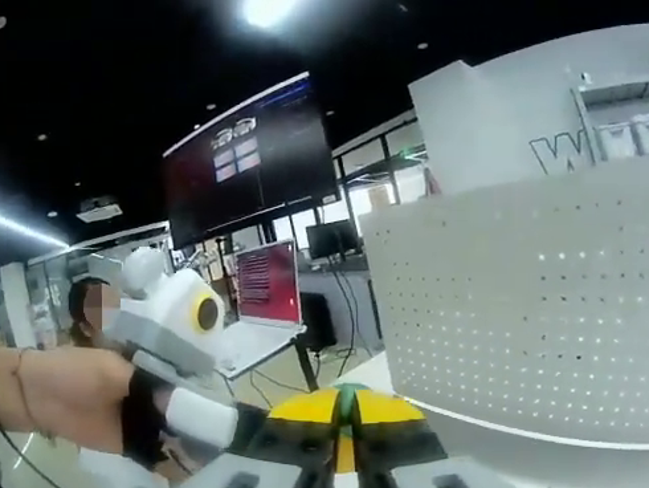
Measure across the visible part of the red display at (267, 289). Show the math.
Physical span ~ 22.1 cm
Opposite edges: (265, 246), (269, 319)
Apparent span = sqrt((269 - 265)**2 + (319 - 246)**2) = 73 px
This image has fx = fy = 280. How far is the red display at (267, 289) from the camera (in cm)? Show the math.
Depth = focal length * physical span / apparent span = 280 * 22.1 / 73 = 84.8 cm
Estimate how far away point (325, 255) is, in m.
3.034
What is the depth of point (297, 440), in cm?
6.5
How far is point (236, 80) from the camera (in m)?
2.120
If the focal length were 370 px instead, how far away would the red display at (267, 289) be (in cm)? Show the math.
Depth = focal length * physical span / apparent span = 370 * 22.1 / 73 = 112.0 cm
